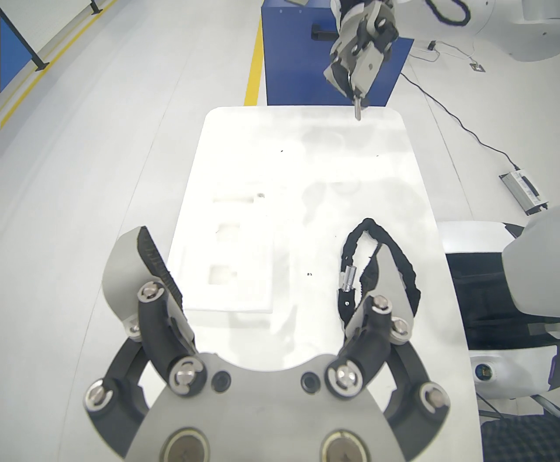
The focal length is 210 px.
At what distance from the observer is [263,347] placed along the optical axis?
369 mm

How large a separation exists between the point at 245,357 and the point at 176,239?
26.1 cm

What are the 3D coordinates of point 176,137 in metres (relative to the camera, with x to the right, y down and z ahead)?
(-0.650, -0.693, 1.462)

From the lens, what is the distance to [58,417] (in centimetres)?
80.2

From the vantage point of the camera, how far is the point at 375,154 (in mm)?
552

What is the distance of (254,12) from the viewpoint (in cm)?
222.3

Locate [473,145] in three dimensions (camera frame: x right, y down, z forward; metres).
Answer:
(1.394, -0.612, 1.320)

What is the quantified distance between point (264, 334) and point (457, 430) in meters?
0.35

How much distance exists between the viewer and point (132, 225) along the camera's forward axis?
3.896 ft

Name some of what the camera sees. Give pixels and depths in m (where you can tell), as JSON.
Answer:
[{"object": "barrel", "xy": [348, 280], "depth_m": 0.382}, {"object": "tabletop", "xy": [350, 175], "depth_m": 0.527}, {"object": "key", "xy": [357, 110]}]

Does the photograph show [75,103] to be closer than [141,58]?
Yes

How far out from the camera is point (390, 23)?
0.19 m

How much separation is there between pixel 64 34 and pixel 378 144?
415.0 centimetres

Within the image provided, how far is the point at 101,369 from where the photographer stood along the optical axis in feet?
2.92

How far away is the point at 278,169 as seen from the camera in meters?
0.55

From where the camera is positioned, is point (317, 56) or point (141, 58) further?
point (141, 58)

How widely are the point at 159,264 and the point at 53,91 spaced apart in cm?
306.2

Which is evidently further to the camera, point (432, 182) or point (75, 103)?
point (75, 103)
